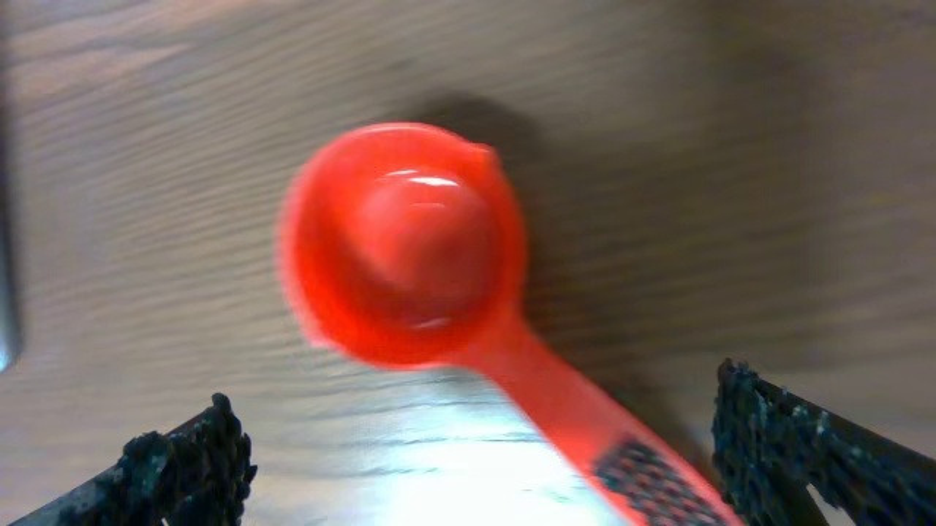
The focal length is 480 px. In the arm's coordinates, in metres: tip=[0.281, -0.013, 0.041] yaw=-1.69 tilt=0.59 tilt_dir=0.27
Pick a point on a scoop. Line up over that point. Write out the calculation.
Scoop: pixel (404, 238)
Going straight down, the gripper lands at: (506, 392)
Error right in the picture ≈ -0.031 m
Error up in the picture ≈ 0.048 m
Picture right, in the arm's axes = (cos(yaw), sin(yaw)) = (cos(-1.69), sin(-1.69)) = (-0.119, -0.993)
Picture up, in the arm's axes = (-sin(yaw), cos(yaw)) = (0.993, -0.119)
Move = error right · picture right + error up · picture up = -0.031 · (-0.119, -0.993) + 0.048 · (0.993, -0.119) = (0.051, 0.025) m
Target = tip + move = (0.281, -0.013) + (0.051, 0.025) = (0.332, 0.012) m
Distance to move = √(0.051² + 0.025²) = 0.057 m
Lined up before moving (within 0.02 m)? 0.057 ≥ 0.02, so no
